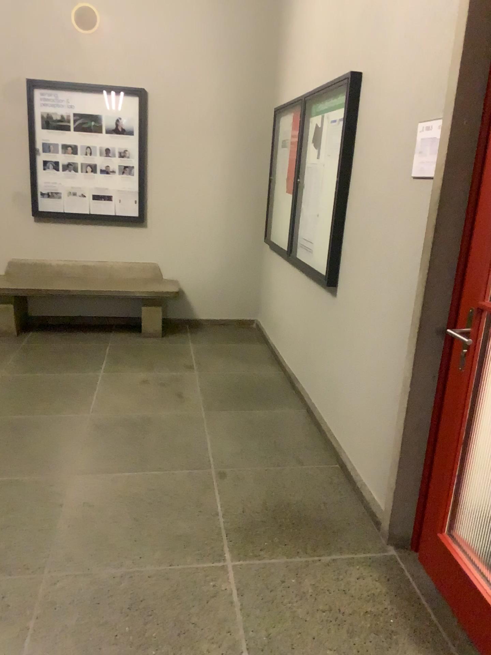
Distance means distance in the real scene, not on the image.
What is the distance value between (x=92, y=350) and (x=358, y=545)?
9.13 feet

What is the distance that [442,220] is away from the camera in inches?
76.5

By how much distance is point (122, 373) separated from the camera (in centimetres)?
392

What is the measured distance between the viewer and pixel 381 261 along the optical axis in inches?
98.3

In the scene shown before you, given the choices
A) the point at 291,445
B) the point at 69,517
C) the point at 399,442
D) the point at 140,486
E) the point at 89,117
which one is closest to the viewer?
the point at 399,442

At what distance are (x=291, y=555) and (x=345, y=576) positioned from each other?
8.8 inches

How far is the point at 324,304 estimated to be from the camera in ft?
10.8

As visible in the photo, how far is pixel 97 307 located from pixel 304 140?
7.37 ft

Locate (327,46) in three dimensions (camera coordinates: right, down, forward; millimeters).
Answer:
(510, -1688, 3328)

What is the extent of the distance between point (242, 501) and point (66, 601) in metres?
0.89

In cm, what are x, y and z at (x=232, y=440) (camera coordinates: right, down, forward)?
(-7, 68, 308)

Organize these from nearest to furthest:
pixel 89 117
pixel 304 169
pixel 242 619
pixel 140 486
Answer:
pixel 242 619
pixel 140 486
pixel 304 169
pixel 89 117

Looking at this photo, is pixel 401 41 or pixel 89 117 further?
pixel 89 117

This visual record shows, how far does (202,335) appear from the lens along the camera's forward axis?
4898mm

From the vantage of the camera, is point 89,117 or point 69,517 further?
point 89,117

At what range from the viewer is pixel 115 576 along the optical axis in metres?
2.02

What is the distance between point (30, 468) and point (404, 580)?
1801mm

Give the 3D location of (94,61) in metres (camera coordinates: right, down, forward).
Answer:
(-1.29, -2.23, 4.65)

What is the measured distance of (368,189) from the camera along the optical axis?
267 cm

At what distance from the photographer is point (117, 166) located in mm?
4797

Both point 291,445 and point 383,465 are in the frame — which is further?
point 291,445

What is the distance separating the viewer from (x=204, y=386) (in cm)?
378

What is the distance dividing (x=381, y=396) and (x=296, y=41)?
2948 millimetres
